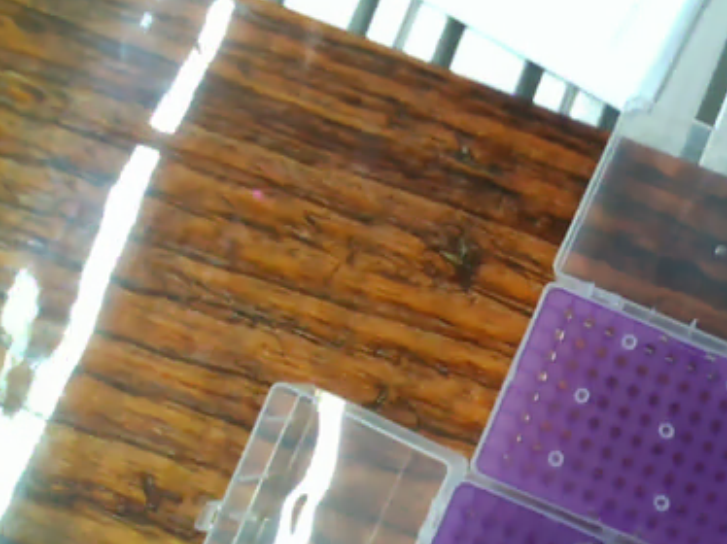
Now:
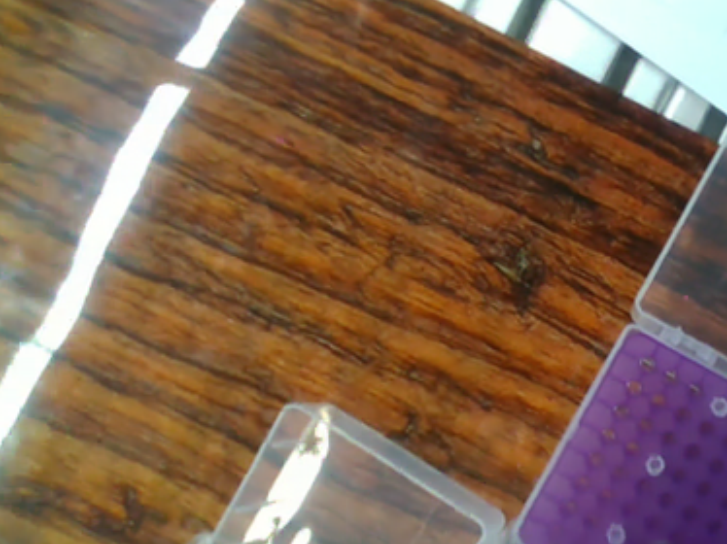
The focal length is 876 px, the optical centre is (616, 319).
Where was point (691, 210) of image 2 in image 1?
[596, 189]
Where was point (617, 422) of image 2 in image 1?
[547, 365]
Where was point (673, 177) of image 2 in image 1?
[580, 165]
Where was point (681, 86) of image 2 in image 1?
[580, 90]
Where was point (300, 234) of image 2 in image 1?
[272, 243]
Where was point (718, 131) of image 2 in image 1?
[612, 123]
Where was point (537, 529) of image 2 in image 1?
[491, 461]
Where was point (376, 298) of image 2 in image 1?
[341, 290]
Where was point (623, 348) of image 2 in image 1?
[546, 303]
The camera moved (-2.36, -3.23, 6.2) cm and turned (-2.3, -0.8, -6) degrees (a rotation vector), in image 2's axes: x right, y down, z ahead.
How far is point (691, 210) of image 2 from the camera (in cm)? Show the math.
Same point in image 1: (596, 189)
Lens distortion: small
Without the rotation = (596, 189) rotated by (2.3, 0.8, 6) degrees = (624, 152)
Parallax in x = 624 - 691 = -67 px
Pixels from centre = 624 - 616 = 8 px
Depth = (focal length * move right - pixels from centre * move ahead) / parallax = (876 * (-2.36) - 8 * 6.2) / (-67) = (-2067.36 - 49.6) / (-67) = -2116.96 / (-67) = 31.6 cm
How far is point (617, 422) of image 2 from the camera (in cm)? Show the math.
Same point in image 1: (547, 365)
Lens distortion: small
Without the rotation = (547, 365) rotated by (2.3, 0.8, 6) degrees = (557, 323)
Parallax in y = 323 - 422 = -99 px
Pixels from centre = 323 - 319 = 4 px
Depth = (focal length * move down - pixels from centre * move ahead) / parallax = (876 * (-3.23) - 4 * 6.2) / (-99) = (-2829.48 - 24.8) / (-99) = -2854.28 / (-99) = 28.8 cm
